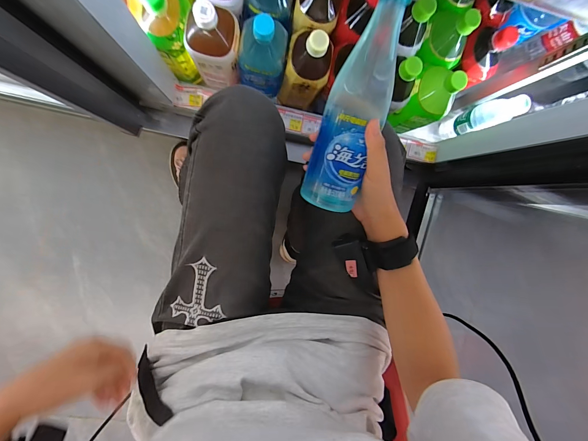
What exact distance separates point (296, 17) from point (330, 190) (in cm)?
35.6

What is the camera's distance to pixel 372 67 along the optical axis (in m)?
0.282

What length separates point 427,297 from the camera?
0.337 meters

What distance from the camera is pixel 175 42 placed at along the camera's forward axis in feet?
1.480

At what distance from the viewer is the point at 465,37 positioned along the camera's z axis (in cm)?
50.7

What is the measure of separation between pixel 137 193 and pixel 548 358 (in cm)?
137.4

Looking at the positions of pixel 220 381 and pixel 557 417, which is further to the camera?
pixel 557 417

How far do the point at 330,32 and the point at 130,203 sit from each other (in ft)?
2.037

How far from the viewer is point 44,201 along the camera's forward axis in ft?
2.470

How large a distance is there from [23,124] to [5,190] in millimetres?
175

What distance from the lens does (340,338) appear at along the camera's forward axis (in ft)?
1.229

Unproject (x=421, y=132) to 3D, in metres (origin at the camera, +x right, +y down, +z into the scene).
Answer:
(0.351, -0.241, 0.801)

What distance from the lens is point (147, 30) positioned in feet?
1.445

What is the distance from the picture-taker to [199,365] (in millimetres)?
344

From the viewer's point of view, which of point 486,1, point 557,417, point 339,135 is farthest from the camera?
point 557,417

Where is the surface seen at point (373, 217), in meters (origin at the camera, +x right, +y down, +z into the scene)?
(0.093, -0.004, 0.339)

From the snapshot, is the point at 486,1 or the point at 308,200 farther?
the point at 486,1

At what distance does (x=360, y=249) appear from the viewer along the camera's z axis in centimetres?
35.6

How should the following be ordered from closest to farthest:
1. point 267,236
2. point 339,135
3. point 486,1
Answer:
1. point 339,135
2. point 267,236
3. point 486,1

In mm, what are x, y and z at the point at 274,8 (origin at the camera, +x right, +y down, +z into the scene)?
(-31, -341, 469)

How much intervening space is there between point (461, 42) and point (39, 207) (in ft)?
3.340

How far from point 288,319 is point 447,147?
1.736ft

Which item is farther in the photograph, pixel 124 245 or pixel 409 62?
pixel 124 245
